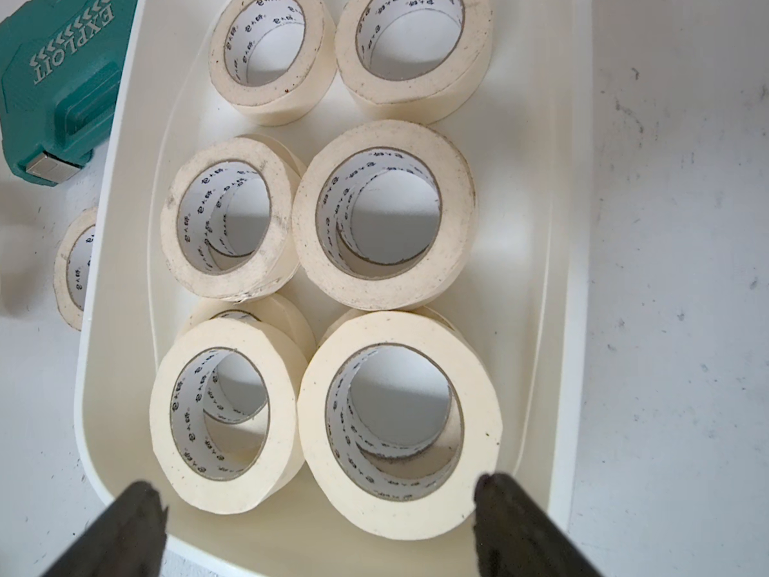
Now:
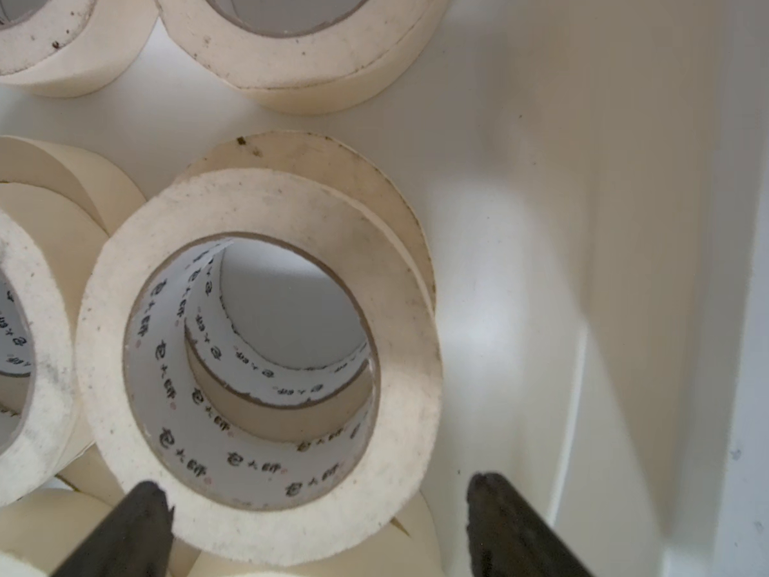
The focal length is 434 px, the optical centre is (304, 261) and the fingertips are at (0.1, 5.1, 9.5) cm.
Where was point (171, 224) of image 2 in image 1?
[347, 145]
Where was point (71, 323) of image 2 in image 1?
[292, 195]
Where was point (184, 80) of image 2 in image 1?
[341, 111]
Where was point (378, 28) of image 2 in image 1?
[447, 73]
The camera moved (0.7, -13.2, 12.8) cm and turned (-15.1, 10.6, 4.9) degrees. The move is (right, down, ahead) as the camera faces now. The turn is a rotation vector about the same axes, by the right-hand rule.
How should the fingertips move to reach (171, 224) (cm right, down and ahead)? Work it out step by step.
Match in image 1: (347, 145)
Lens distortion: small, but non-square pixels can throw off triangulation
Depth ≈ 12.9 cm
Right of the camera = (x − centre x) × depth ÷ focal length = (171 − 304) × 12.9 ÷ 434 = -4.0 cm
Down from the camera = (y − centre y) × depth ÷ focal length = (224 − 261) × 12.9 ÷ 434 = -1.1 cm
From the fingertips = (right, down, depth) − fingertips = (-4.0, -1.1, 12.9) − (0.1, 5.1, 9.5) = (-4.1, -6.2, 3.4) cm
Is that point where the fingertips would close? no
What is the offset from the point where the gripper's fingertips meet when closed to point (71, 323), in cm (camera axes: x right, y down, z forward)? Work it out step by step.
Match in image 1: (292, 195)
Lens distortion: small
Corrected for the turn = (292, 195) rotated by (15.1, -10.6, -4.9) degrees = (194, 72)
Parallax in y = 72 − 323 = -251 px
Pixels from centre = 72 − 261 = -189 px
Depth = (focal length × move down − pixels from centre × move ahead) ÷ parallax = (434 × (-13.2) − (-189) × 12.8) ÷ (-251) = (-5728.8 − (-2419.2)) ÷ (-251) = -3309.6 ÷ (-251) = 13.2 cm
Right of the camera ≈ -7.1 cm
Down from the camera ≈ 1.7 cm
From the fingertips = (right, down, depth) − fingertips = (-7.1, 1.7, 13.2) − (0.1, 5.1, 9.5) = (-7.2, -3.4, 3.7) cm
Is that point where the fingertips would close? no
